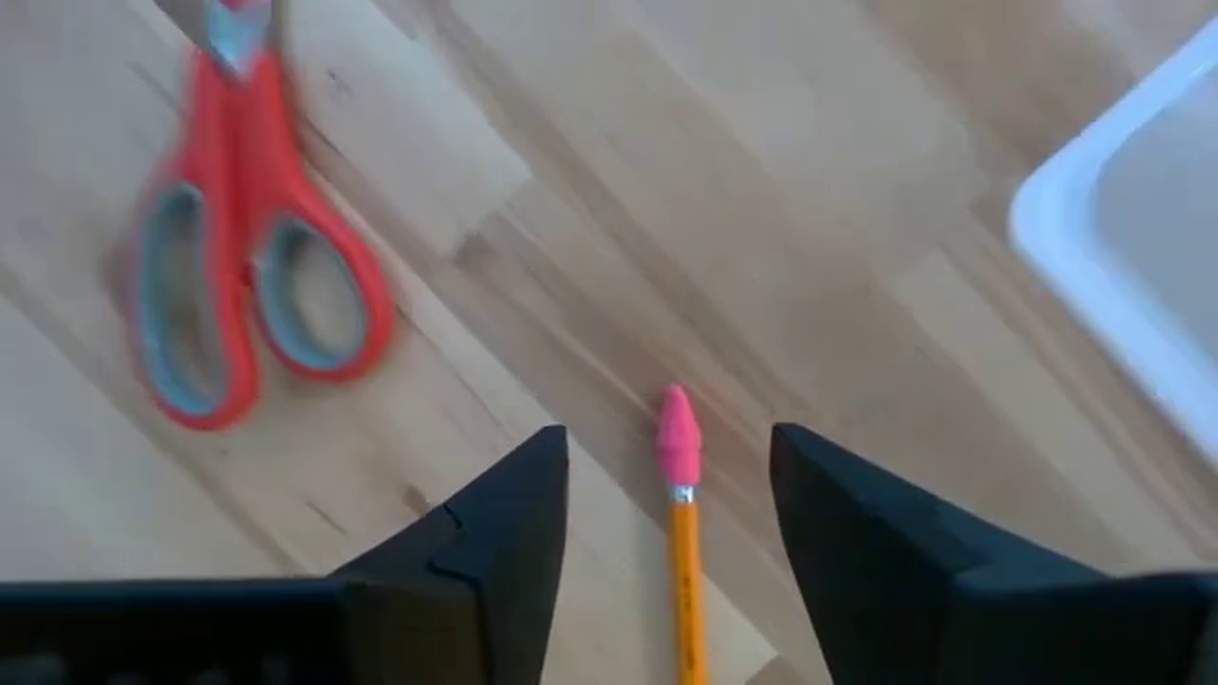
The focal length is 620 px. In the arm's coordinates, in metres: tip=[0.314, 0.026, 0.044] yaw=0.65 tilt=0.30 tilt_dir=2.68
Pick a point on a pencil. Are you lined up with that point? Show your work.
Pencil: at (678, 444)
Spot straight below the gripper: (691, 395)
Offset right in the image ≈ -0.003 m
Offset up in the image ≈ -0.013 m
Image right, in the arm's axes = (cos(yaw), sin(yaw)) = (cos(0.65), sin(0.65)) = (0.796, 0.605)
Image up, in the arm's axes = (-sin(yaw), cos(yaw)) = (-0.605, 0.796)
Move = offset right · image right + offset up · image up = -0.003 · (0.796, 0.605) + (-0.013) · (-0.605, 0.796) = (0.005, -0.012) m
New position = tip + move = (0.314, 0.026) + (0.005, -0.012) = (0.319, 0.014) m
Length of the move = √(0.005² + (-0.012)²) = 0.013 m
Lined up (within 0.02 m)? 0.013 < 0.02, so yes
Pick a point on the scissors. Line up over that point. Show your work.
Scissors: at (238, 206)
Spot straight below the gripper: (691, 395)
Offset right in the image ≈ -0.125 m
Offset up in the image ≈ 0.051 m
Image right, in the arm's axes = (cos(yaw), sin(yaw)) = (cos(0.65), sin(0.65)) = (0.796, 0.605)
Image up, in the arm's axes = (-sin(yaw), cos(yaw)) = (-0.605, 0.796)
Move = offset right · image right + offset up · image up = -0.125 · (0.796, 0.605) + 0.051 · (-0.605, 0.796) = (-0.130, -0.035) m
New position = tip + move = (0.314, 0.026) + (-0.130, -0.035) = (0.184, -0.009) m
Length of the move = √((-0.130)² + (-0.035)²) = 0.135 m
Lined up before moving (within 0.02 m)? 0.135 ≥ 0.02, so no
